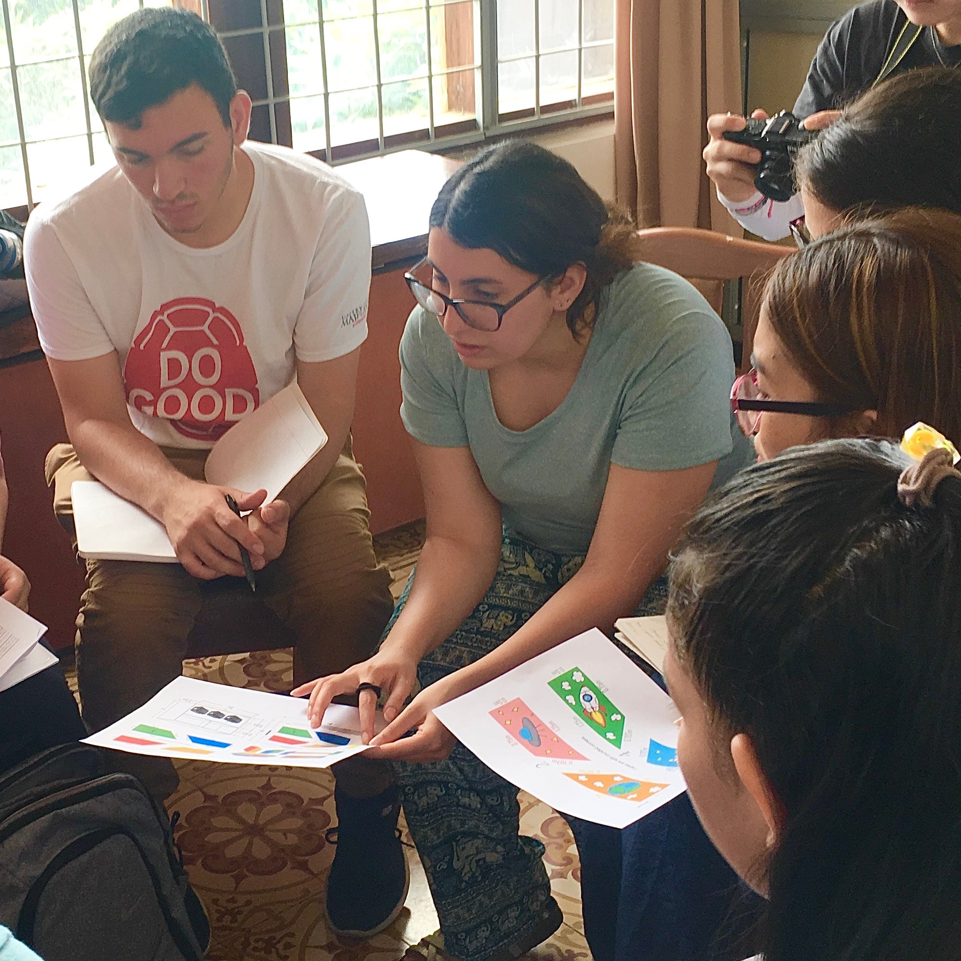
Checking: how far is the spot at pixel x=834, y=803 from my camera right now?
A) 2.03 m
B) 0.97 m
Answer: B) 0.97 m
Estimate depth: the printed handout at x=233, y=727.
A) 3.23 m
B) 1.48 m
Answer: B) 1.48 m
In this picture, how far from the camera is the white notebook at x=226, y=465?
A) 3.26 m
B) 1.80 m
Answer: B) 1.80 m
If you measured straight from the white notebook at x=226, y=465 to the spot at pixel x=884, y=643 with a ruler, what would you get?
A) 0.55 m
B) 0.94 m
Answer: B) 0.94 m
From the camera's point of view, which is nearer: the spot at pixel x=839, y=670 or the spot at pixel x=61, y=261?
A) the spot at pixel x=839, y=670
B) the spot at pixel x=61, y=261
Answer: A) the spot at pixel x=839, y=670
